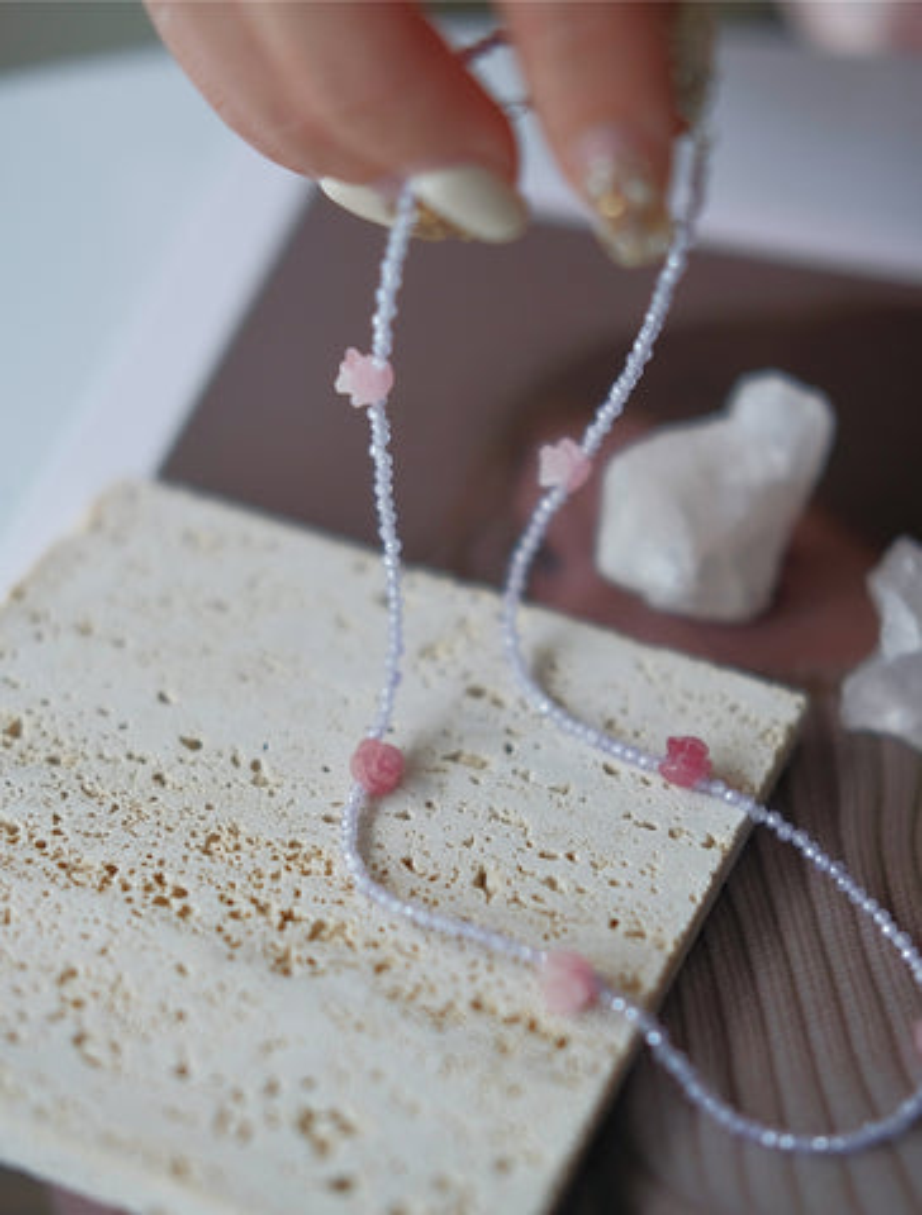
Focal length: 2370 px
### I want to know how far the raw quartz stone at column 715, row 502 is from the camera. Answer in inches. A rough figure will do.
13

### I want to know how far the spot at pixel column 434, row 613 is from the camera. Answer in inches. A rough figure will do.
13

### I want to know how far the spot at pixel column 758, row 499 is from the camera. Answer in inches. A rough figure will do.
13

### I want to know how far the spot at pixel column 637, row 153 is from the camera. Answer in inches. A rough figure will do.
10

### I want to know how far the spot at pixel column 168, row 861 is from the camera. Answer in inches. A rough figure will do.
11

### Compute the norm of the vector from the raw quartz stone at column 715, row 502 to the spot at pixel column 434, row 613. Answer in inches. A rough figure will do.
2

